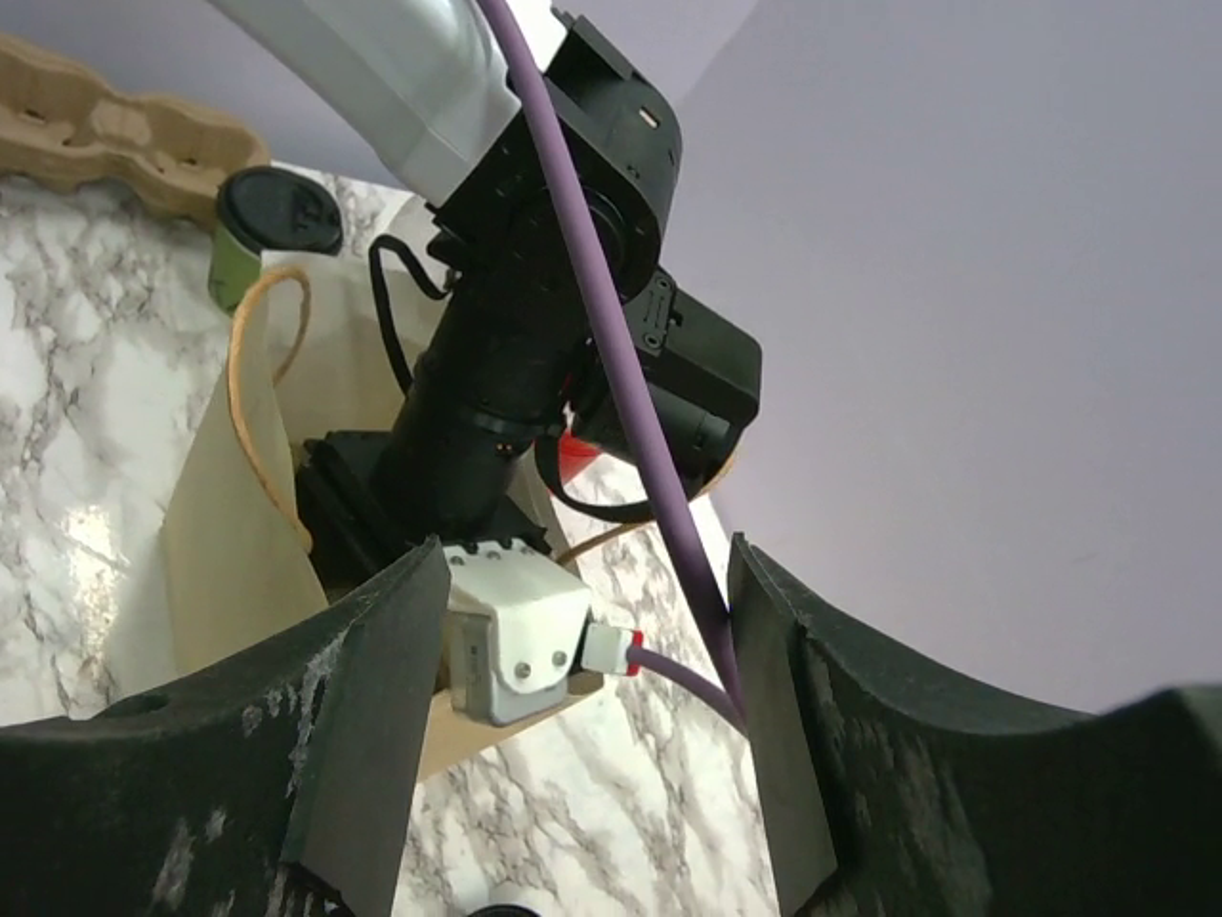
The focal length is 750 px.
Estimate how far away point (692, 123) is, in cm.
89.9
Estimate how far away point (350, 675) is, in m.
0.094
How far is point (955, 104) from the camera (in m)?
0.672
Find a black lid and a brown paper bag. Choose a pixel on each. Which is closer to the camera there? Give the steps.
Black lid: at (277, 211), depth ≈ 54.9 cm
Brown paper bag: at (243, 583), depth ≈ 34.6 cm
Compare the depths: 34.6 < 54.9
Closer: brown paper bag
